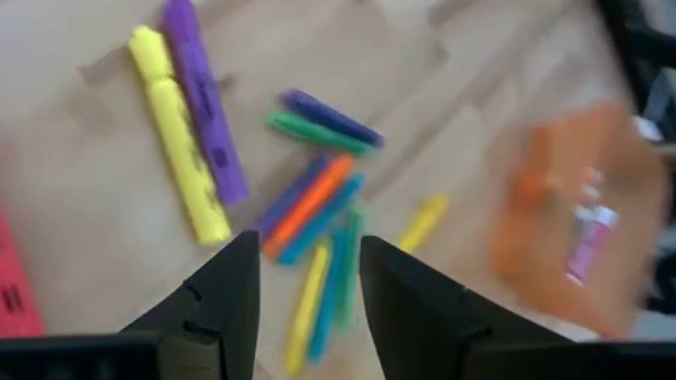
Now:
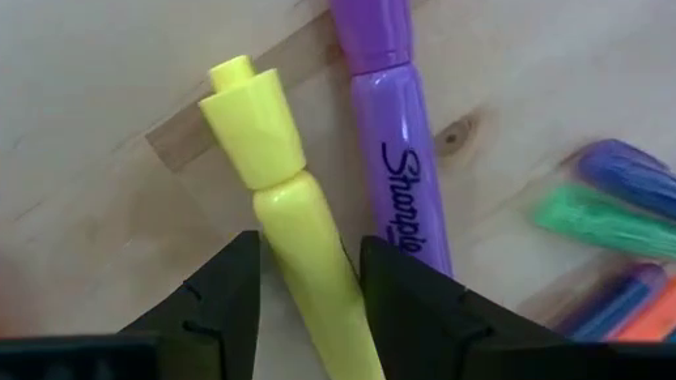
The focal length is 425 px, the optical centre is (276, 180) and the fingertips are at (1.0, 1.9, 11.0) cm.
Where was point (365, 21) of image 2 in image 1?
[180, 24]
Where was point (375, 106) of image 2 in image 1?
[186, 59]
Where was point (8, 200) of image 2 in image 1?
[11, 94]
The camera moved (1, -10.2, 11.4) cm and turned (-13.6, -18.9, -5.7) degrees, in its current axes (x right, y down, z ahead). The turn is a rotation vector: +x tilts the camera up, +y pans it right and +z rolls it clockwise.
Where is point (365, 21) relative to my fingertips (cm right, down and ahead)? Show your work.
Same point in image 1: (180, 24)
Lens distortion: small
With the camera's turn undone = (180, 24) rotated by (13.6, 18.9, 5.7) degrees = (343, -104)
Parallax in y = -104 − 21 = -125 px
Pixels from centre = -104 − 180 = -284 px
Depth = (focal length × move down − pixels from centre × move ahead) / parallax = (425 × (-10.2) − (-284) × 11.4) / (-125) = (-4335 − (-3237.6)) / (-125) = -1097.4 / (-125) = 8.8 cm
Right of the camera = (x − centre x) × depth / focal length = (365 − 276) × 8.8 / 425 = 1.8 cm
Down from the camera = (y − centre y) × depth / focal length = (21 − 180) × 8.8 / 425 = -3.3 cm
From the fingertips = (right, down, depth) − fingertips = (1.8, -3.3, 8.8) − (1.0, 1.9, 11.0) = (0.8, -5.2, -2.2) cm
Between the fingers? no
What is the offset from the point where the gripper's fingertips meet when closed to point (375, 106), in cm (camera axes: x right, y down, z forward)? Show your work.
Same point in image 1: (186, 59)
Lens distortion: small
With the camera's turn undone = (186, 59) rotated by (13.6, 18.9, 5.7) degrees = (345, -61)
Parallax in y = -61 − 106 = -167 px
Pixels from centre = -61 − 180 = -241 px
Depth = (focal length × move down − pixels from centre × move ahead) / parallax = (425 × (-10.2) − (-241) × 11.4) / (-167) = (-4335 − (-2747.4)) / (-167) = -1587.6 / (-167) = 9.5 cm
Right of the camera = (x − centre x) × depth / focal length = (375 − 276) × 9.5 / 425 = 2.2 cm
Down from the camera = (y − centre y) × depth / focal length = (106 − 180) × 9.5 / 425 = -1.7 cm
From the fingertips = (right, down, depth) − fingertips = (2.2, -1.7, 9.5) − (1.0, 1.9, 11.0) = (1.2, -3.6, -1.5) cm
Between the fingers? no
